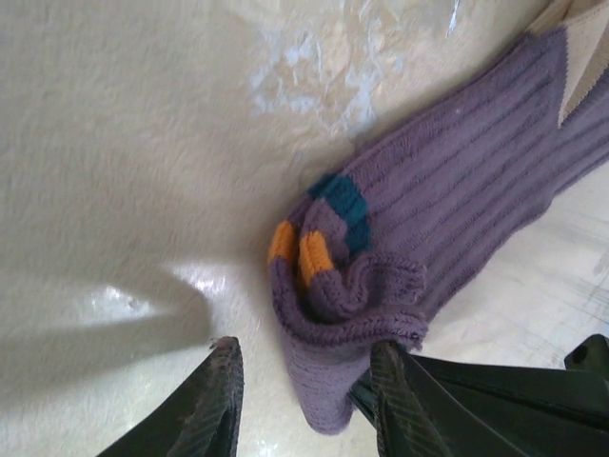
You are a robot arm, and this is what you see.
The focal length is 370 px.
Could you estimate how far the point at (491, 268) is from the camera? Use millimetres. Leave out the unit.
197
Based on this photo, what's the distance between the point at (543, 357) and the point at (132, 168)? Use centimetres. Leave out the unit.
41.9
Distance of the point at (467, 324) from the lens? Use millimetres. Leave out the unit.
208
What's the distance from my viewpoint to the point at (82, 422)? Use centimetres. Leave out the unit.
8.8
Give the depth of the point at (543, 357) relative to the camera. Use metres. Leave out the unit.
0.359
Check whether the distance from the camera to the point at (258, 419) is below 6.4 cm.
No.
